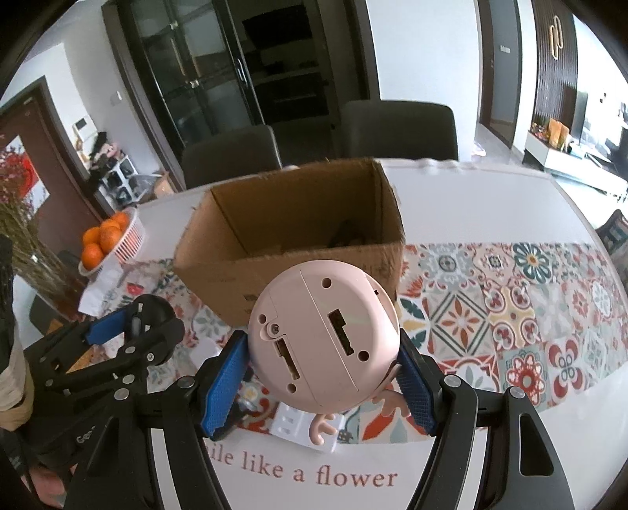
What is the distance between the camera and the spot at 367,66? 90.2 cm
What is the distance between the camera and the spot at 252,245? 40.1 cm
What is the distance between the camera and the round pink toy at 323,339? 9.5 cm
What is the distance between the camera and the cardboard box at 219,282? 23.4 cm
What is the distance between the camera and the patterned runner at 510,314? 26.5 cm
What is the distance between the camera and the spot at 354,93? 121.3 cm
